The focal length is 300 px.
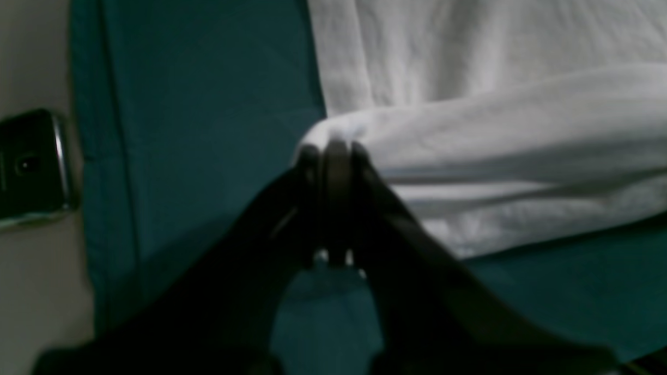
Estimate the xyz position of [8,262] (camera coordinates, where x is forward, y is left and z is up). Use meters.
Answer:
(0.201, 0.226, -0.053)

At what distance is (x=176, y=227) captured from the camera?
18.6cm

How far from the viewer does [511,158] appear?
14.5 centimetres

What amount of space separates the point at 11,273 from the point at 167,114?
15.8 cm

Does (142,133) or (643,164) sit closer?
(643,164)

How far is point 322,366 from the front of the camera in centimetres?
17.3

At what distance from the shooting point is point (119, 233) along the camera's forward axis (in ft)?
0.618

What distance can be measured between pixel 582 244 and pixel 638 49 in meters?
0.109

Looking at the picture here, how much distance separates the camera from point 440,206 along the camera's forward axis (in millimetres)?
152

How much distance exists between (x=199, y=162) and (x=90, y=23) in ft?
0.415

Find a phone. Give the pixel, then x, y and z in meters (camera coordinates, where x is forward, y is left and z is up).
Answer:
(20,167), at (0.195, 0.210, 0.014)

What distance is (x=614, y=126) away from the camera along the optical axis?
139 millimetres

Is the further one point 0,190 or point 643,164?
point 0,190

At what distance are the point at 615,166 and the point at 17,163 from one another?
1.162 ft

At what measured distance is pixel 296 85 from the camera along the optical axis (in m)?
0.180

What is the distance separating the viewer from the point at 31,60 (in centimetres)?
20.5

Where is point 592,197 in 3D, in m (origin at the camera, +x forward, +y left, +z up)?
(0.147, -0.130, -0.005)
